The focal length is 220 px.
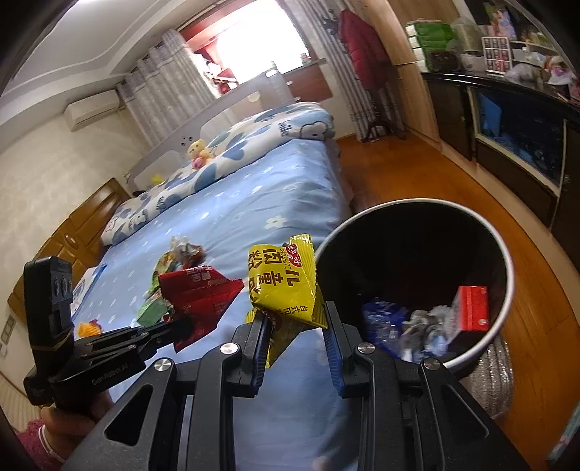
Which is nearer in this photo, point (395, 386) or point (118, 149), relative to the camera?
point (395, 386)

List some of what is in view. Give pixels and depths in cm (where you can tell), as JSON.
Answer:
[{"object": "yellow snack packet", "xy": [286, 282], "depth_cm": 9.9}, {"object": "white-rimmed black bin", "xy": [506, 276]}]

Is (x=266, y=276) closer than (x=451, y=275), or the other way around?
(x=266, y=276)

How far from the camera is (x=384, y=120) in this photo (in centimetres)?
178.5

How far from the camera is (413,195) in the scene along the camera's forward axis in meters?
1.121

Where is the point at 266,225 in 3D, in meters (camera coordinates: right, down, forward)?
(-0.050, -0.045, 0.405)

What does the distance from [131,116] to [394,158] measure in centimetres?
301.6

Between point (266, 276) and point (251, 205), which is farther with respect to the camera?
point (251, 205)

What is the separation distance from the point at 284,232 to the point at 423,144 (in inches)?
69.80

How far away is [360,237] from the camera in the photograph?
0.258 m

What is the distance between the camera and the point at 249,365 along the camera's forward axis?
7.1cm

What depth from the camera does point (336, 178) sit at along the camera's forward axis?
769mm

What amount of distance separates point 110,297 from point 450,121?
1957 millimetres

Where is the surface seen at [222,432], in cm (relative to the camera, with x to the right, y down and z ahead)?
(-1.8, 4.6, 4.0)

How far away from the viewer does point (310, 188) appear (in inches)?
20.77

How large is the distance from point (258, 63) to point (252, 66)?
8.5 cm

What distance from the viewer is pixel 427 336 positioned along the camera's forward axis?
20.6 cm

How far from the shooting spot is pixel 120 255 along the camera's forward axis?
1.116 m
